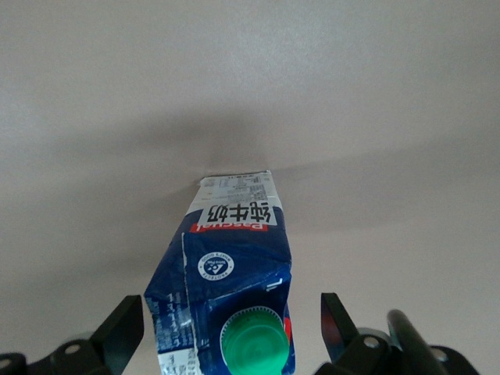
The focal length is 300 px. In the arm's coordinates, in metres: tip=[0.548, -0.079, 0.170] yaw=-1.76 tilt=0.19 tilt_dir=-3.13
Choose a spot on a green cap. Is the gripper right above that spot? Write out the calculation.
Green cap: at (251, 345)
Going straight down, the gripper lands at: (232, 298)
Offset right in the image ≈ 0.009 m
Offset up in the image ≈ 0.001 m
Image right, in the arm's axes = (cos(yaw), sin(yaw)) = (cos(-1.76), sin(-1.76)) = (-0.188, -0.982)
Image up, in the arm's axes = (-sin(yaw), cos(yaw)) = (0.982, -0.188)
Move = offset right × image right + offset up × image up = 0.009 × (-0.188, -0.982) + 0.001 × (0.982, -0.188) = (-0.001, -0.009) m
Goal = tip + move = (0.548, -0.079) + (-0.001, -0.009) = (0.547, -0.088) m
Distance to move = √((-0.001)² + (-0.009)²) = 0.009 m
Lined up (within 0.02 m)? 0.009 < 0.02, so yes
